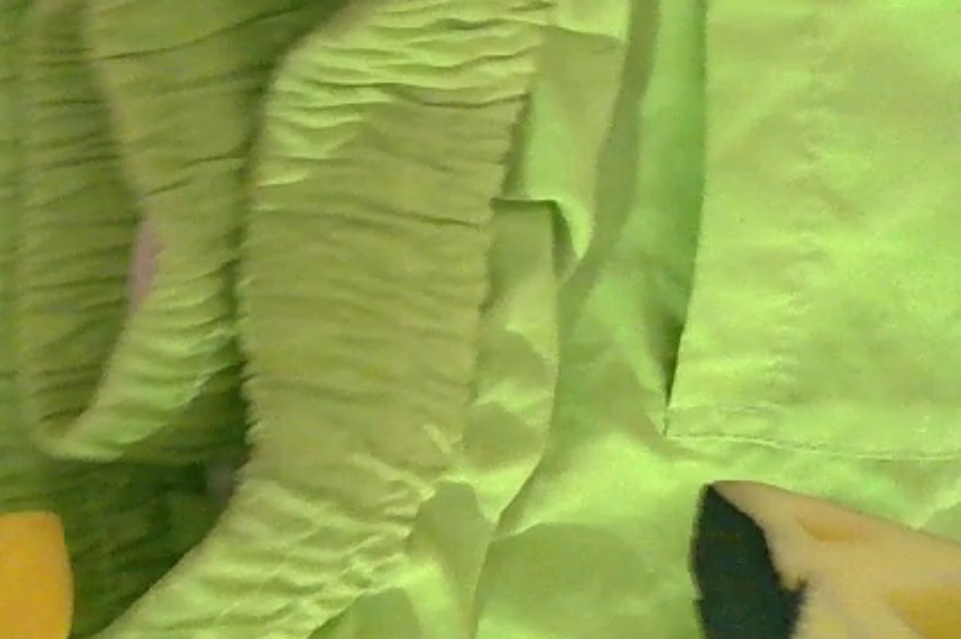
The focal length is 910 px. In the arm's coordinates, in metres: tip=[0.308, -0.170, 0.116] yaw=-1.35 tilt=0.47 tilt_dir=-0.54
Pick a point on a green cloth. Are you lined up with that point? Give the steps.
Green cloth: pixel (610, 212)
Going straight down, the gripper lands at: (288, 406)
Gap right in the picture ≈ 0.070 m
Gap up in the picture ≈ 0.021 m
Picture right, in the arm's axes = (cos(yaw), sin(yaw)) = (cos(-1.35), sin(-1.35)) = (0.219, -0.976)
Picture up, in the arm's axes = (-sin(yaw), cos(yaw)) = (0.976, 0.219)
Move = gap right × picture right + gap up × picture up = 0.070 × (0.219, -0.976) + 0.021 × (0.976, 0.219) = (0.036, -0.064) m
Target = tip + move = (0.308, -0.170) + (0.036, -0.064) = (0.344, -0.234) m
Distance to move = √(0.036² + (-0.064)²) = 0.073 m
Lined up (within 0.02 m)? 0.073 ≥ 0.02, so no
